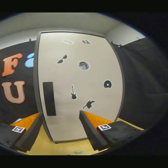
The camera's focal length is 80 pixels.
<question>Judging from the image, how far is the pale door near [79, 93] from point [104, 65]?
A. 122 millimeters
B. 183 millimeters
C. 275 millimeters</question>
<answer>B</answer>
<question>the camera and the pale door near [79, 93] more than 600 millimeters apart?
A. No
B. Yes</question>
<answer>A</answer>
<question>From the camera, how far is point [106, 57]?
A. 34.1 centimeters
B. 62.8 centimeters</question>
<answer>A</answer>
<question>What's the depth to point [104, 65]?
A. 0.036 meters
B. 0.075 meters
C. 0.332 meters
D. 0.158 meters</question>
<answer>C</answer>
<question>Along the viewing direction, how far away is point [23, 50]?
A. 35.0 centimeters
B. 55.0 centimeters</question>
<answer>B</answer>
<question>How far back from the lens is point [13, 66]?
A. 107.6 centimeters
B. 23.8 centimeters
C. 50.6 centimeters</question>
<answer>C</answer>
